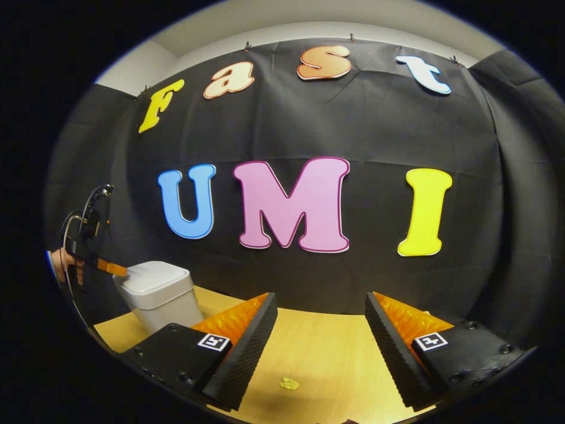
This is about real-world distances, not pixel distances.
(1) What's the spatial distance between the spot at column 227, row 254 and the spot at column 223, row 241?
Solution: 5.2 cm
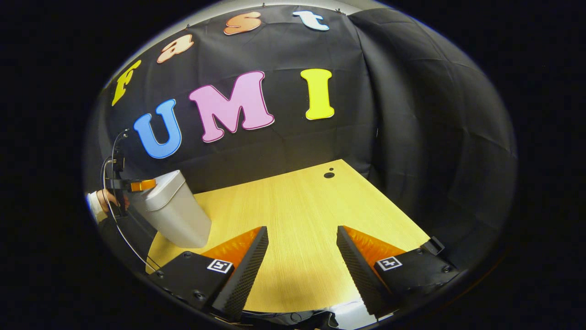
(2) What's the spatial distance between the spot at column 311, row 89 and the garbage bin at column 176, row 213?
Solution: 73.9 cm
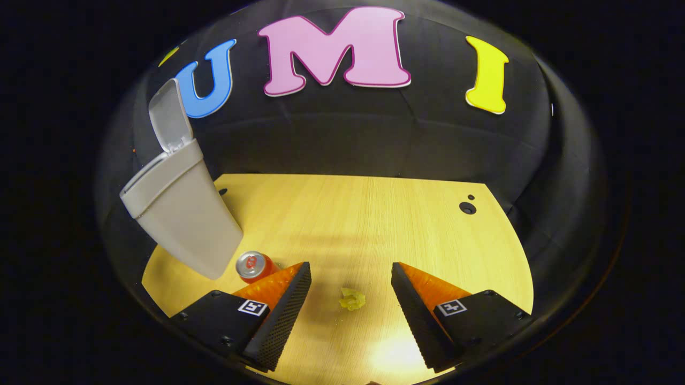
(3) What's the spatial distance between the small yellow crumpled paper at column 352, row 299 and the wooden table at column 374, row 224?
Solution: 18.8 cm
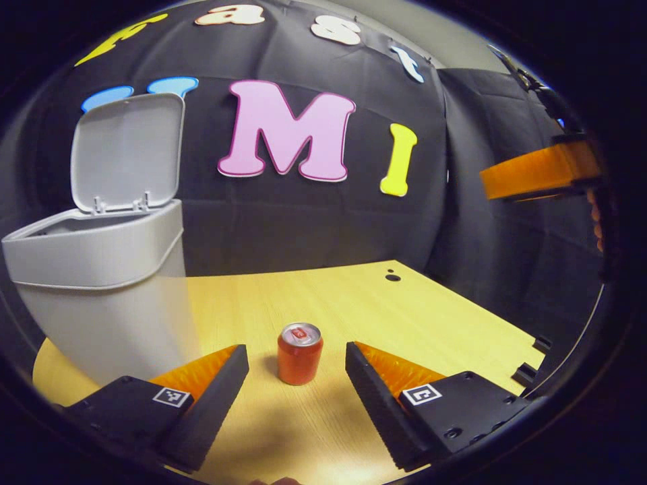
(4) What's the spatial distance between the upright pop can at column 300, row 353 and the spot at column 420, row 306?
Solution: 44.8 cm
